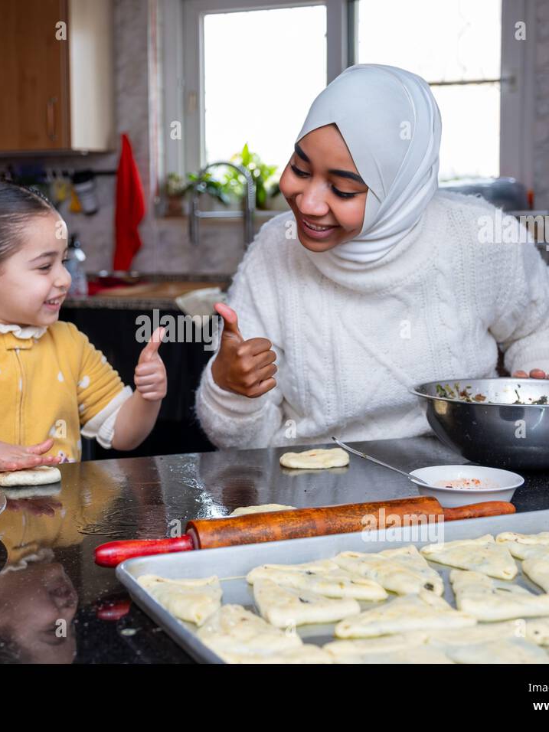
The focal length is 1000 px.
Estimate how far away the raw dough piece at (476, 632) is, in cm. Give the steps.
Edge pixels: (428, 640), (526, 628)
Actual span ≈ 8.6 cm
Apparent span = √((526 - 428)² + (640 - 628)²) = 99 px
Distance = focal length · actual span / apparent span = 1000 · 8.6 / 99 = 86.9 cm
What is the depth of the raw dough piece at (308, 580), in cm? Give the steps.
Edge pixels: (248, 573), (388, 595)
Actual span ≈ 14.0 cm
Apparent span = √((388 - 248)² + (595 - 573)²) = 142 px
Distance = focal length · actual span / apparent span = 1000 · 14.0 / 142 = 98.6 cm
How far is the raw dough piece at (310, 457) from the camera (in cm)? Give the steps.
Edge pixels: (279, 461), (349, 458)
Actual span ≈ 10.8 cm
Apparent span = √((349 - 279)² + (461 - 458)²) = 70 px
Distance = focal length · actual span / apparent span = 1000 · 10.8 / 70 = 154.3 cm
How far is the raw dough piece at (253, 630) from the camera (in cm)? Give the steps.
Edge pixels: (220, 607), (297, 647)
Actual span ≈ 7.4 cm
Apparent span = √((297 - 220)² + (647 - 607)²) = 87 px
Distance = focal length · actual span / apparent span = 1000 · 7.4 / 87 = 85.1 cm
